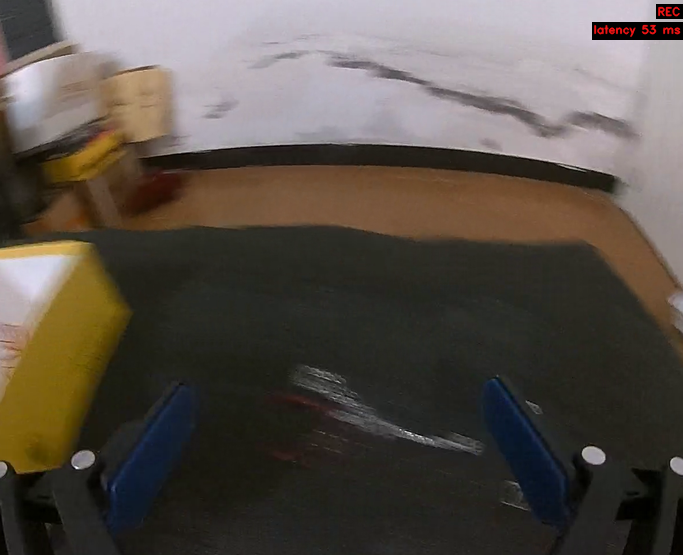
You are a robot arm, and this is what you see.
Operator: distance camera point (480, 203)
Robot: 134.2 cm
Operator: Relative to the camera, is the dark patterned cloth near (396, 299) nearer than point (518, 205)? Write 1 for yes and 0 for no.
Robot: 1
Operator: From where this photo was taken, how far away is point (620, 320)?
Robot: 33.2 cm
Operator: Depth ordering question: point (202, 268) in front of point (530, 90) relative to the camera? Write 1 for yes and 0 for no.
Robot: 1
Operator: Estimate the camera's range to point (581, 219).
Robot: 127.6 cm
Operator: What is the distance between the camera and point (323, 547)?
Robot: 19.9 cm
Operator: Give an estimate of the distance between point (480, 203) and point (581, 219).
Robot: 49.5 cm
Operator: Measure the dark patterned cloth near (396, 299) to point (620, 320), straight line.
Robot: 29.0 cm
